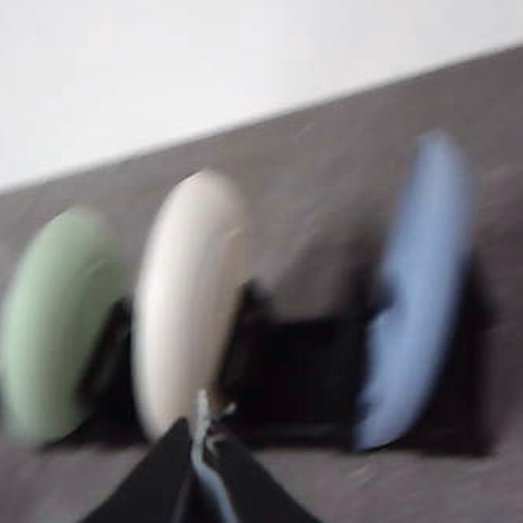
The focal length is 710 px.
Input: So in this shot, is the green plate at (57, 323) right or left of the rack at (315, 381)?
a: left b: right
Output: a
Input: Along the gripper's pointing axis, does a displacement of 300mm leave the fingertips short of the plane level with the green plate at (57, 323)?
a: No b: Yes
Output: b
